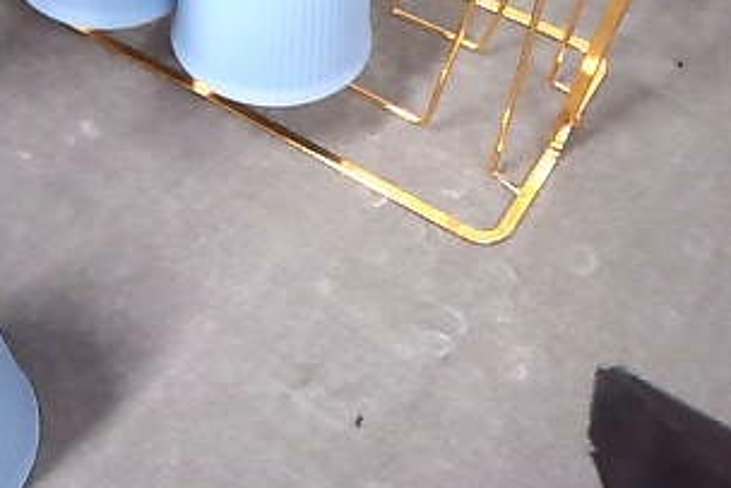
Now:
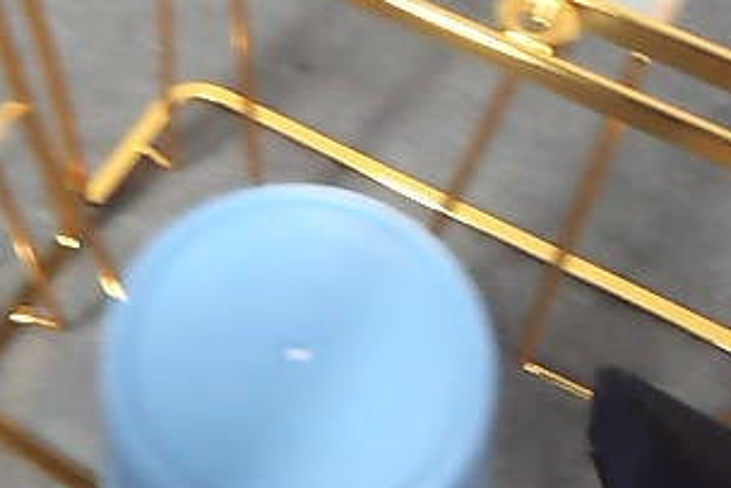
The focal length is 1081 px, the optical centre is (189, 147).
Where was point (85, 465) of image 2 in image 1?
[136, 45]
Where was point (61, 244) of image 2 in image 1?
out of view
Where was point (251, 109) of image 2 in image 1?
out of view
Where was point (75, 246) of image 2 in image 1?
out of view
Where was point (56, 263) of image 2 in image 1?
out of view
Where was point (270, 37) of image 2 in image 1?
out of view
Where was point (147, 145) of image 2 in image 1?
out of view
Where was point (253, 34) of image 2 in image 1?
out of view
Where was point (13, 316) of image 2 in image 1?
out of view
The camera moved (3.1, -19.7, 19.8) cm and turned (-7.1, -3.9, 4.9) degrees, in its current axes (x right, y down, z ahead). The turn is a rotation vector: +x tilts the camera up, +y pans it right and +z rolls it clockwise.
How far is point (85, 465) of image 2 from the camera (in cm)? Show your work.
In image 1: (136, 45)
Lens distortion: small
Corrected for the turn = (136, 45) rotated by (7.1, 3.9, -4.9) degrees = (195, -90)
Parallax in y = -90 - 465 = -555 px
Pixels from centre = -90 - 147 = -237 px
Depth = (focal length * move down - pixels from centre * move ahead) / parallax = (1081 * (-19.7) - (-237) * 19.8) / (-555) = (-21295.7 - (-4692.6)) / (-555) = -16603.1 / (-555) = 29.9 cm
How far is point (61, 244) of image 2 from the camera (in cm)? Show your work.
In image 1: out of view, so can't triangulate
Estimated depth ~ 33.2 cm
